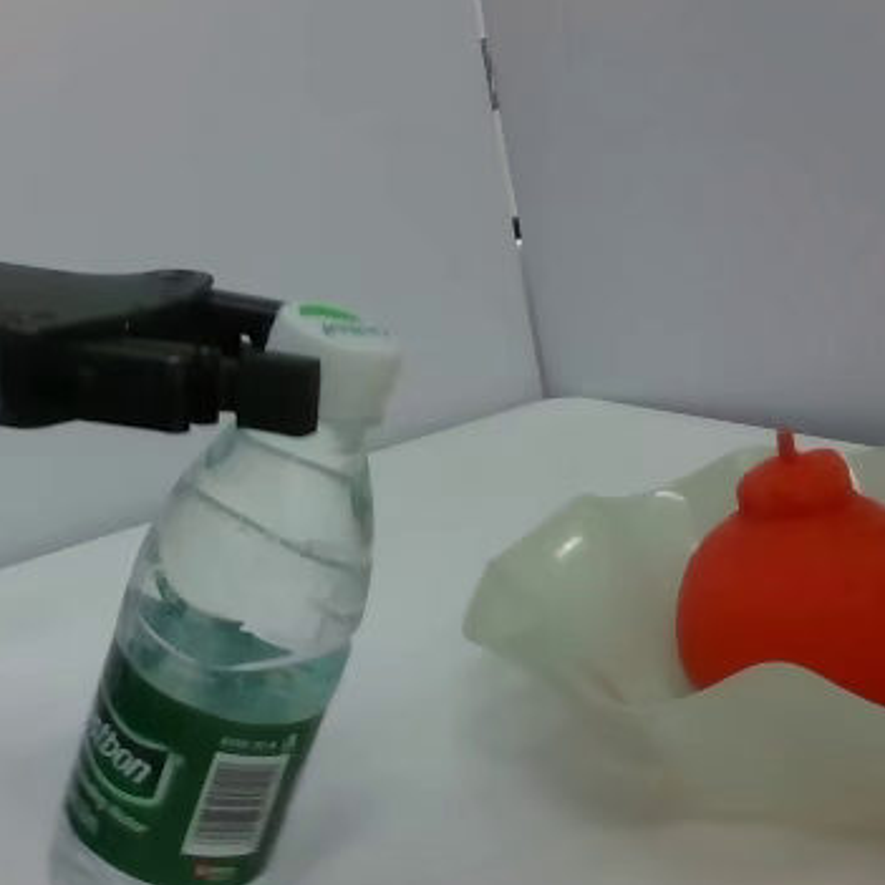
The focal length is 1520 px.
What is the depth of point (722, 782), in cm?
41.8
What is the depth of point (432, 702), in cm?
55.4
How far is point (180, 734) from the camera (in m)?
0.377
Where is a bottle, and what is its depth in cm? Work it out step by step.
Location: (248, 583)
Opposite edges: (121, 604), (340, 676)
Span in pixels = sqrt((340 - 121)**2 + (676 - 604)**2) = 231 px
Real span ~ 5.8 cm
Depth = focal length * real span / span in pixels = 1520 * 5.8 / 231 = 38.2 cm
